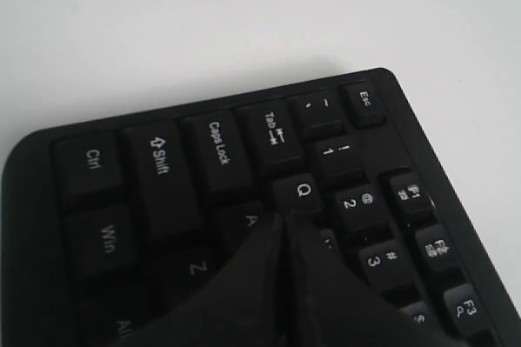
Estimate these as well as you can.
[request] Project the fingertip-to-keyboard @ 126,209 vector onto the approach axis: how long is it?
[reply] 0.9 cm
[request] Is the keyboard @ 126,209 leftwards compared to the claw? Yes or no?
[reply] yes
